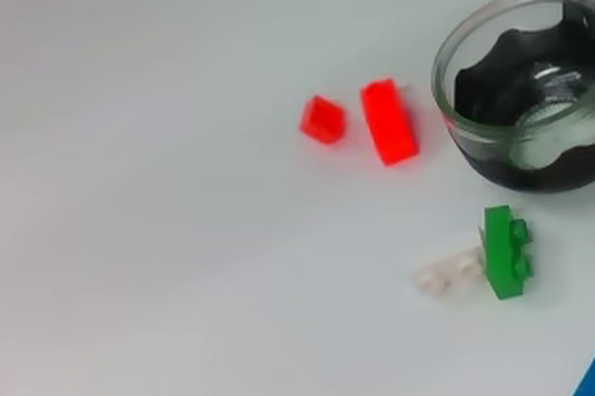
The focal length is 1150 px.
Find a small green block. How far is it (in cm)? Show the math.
Location: (506, 235)
Endpoints: (507, 206), (507, 297)
Apparent span = 297 − 206 = 91 px
Real span ≈ 3.3 cm
Depth = focal length × real span ÷ apparent span = 1150 × 3.3 ÷ 91 = 41.7 cm
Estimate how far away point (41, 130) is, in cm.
59.1
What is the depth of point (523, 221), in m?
0.427
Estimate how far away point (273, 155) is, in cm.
51.7
